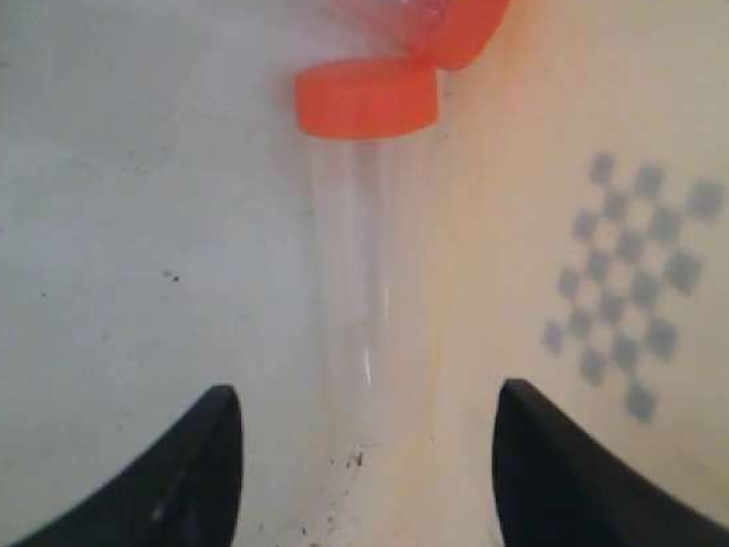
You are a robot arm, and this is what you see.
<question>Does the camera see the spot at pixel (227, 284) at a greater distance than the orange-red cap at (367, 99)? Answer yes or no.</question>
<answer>Yes.</answer>
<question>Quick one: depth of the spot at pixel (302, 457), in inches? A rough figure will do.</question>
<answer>9 in.</answer>
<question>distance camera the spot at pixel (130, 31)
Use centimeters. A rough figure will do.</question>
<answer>16 cm.</answer>
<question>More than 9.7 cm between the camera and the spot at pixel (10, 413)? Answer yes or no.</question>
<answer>Yes.</answer>
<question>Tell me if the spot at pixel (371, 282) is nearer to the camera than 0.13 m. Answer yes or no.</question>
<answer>No.</answer>
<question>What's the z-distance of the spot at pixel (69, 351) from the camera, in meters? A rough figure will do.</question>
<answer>0.18 m.</answer>
